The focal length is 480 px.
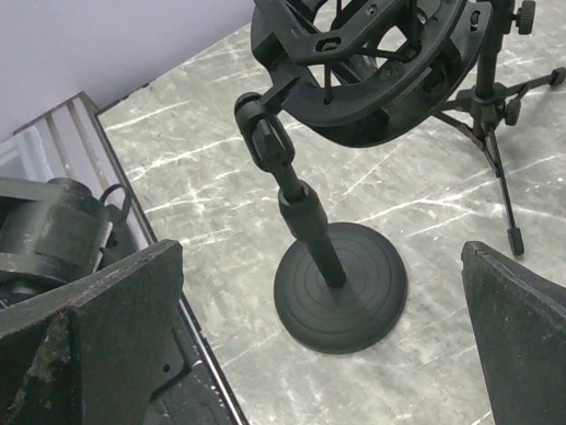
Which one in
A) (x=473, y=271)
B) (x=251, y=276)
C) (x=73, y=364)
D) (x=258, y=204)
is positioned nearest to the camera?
(x=73, y=364)

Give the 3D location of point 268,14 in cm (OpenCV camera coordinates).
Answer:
(-0.5, -7.8, 18.6)

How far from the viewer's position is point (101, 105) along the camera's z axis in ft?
2.113

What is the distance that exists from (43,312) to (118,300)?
0.81 inches

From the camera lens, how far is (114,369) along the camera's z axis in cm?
11.1

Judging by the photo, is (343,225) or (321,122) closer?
(321,122)

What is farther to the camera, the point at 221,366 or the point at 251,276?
the point at 251,276

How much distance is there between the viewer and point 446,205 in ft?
1.320

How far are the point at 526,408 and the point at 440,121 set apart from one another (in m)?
0.390

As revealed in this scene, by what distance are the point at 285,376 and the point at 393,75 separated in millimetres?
279

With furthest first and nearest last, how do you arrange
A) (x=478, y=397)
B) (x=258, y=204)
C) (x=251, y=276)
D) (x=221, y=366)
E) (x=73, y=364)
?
(x=258, y=204)
(x=251, y=276)
(x=221, y=366)
(x=478, y=397)
(x=73, y=364)

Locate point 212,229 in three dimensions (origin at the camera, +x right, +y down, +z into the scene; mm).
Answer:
(-65, 16, 463)

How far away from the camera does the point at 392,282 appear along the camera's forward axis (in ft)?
1.222

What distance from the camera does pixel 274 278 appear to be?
418mm

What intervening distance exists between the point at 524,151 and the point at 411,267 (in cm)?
15.1

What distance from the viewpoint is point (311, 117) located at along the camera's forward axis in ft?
0.595

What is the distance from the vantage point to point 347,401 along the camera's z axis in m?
0.352

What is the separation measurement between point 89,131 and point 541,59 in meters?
0.509

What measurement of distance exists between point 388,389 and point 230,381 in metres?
0.124

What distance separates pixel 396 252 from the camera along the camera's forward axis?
0.389m

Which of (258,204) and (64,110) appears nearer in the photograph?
(258,204)

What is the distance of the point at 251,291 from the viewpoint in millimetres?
418

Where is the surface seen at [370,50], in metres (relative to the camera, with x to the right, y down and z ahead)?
(0.031, -0.056, 0.161)
